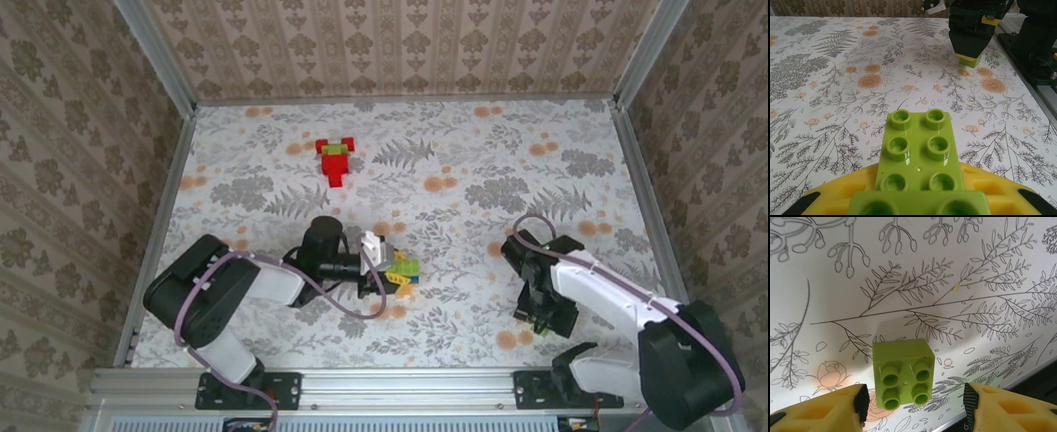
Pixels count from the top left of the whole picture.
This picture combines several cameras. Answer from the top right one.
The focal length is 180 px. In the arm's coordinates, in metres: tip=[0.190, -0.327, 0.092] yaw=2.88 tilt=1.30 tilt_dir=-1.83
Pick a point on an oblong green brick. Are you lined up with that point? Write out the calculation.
Oblong green brick: at (920, 148)
Where the gripper would land, going straight down: (918, 171)
Error right in the picture ≈ 0.001 m
Error up in the picture ≈ -0.004 m
Picture right, in the arm's axes = (cos(yaw), sin(yaw)) = (cos(2.88), sin(2.88)) = (-0.966, 0.259)
Picture up, in the arm's axes = (-sin(yaw), cos(yaw)) = (-0.259, -0.966)
Move = error right × picture right + error up × picture up = 0.001 × (-0.966, 0.259) + (-0.004) × (-0.259, -0.966) = (0.000, 0.004) m
New position = tip + move = (0.190, -0.327) + (0.000, 0.004) = (0.190, -0.323) m
Distance to move = √(0.000² + 0.004²) = 0.004 m
Lined up (within 0.02 m)? 0.004 < 0.02, so yes
